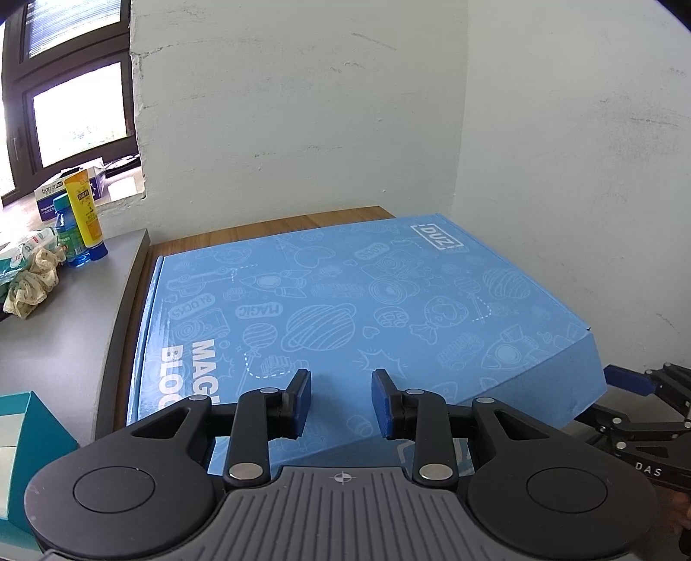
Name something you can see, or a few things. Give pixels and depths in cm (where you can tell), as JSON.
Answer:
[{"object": "grey desk", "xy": [65, 337]}, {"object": "large flat blue cardboard box", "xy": [367, 311], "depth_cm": 23.1}, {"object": "blue-green bottle", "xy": [71, 242], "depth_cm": 31.3}, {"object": "teal box", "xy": [22, 449]}, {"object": "yellow tube", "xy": [87, 207], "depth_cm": 30.6}, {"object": "lace scrunchie", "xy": [35, 285]}]

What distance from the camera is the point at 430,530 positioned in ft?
0.143

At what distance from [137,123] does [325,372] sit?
1.473ft

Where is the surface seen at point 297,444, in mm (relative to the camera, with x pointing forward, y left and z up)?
(143, 22, -69)

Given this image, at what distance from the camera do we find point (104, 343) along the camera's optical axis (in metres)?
0.222

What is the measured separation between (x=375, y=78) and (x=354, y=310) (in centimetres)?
43.5

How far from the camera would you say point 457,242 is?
32.8 cm

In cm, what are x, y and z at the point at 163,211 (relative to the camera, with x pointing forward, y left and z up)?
(43.9, 28.3, 14.1)

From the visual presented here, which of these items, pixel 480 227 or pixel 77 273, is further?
pixel 480 227

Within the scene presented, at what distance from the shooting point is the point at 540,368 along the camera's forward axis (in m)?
0.186

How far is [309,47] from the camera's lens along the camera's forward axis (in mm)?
380

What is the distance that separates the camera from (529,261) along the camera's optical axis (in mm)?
503

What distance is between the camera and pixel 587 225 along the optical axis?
37.0cm

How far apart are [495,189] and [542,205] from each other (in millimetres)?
110

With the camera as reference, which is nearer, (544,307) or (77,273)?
(544,307)

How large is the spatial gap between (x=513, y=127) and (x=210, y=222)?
0.535 m

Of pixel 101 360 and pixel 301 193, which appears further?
pixel 301 193

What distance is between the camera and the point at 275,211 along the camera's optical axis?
51.7cm
